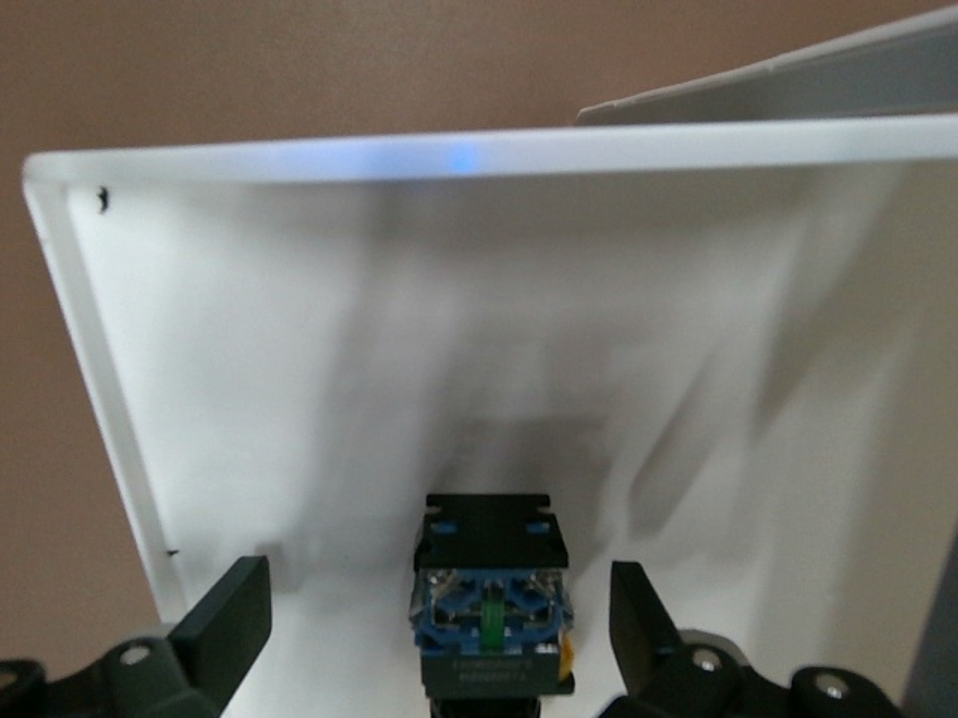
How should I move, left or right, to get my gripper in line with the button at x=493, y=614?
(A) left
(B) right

B

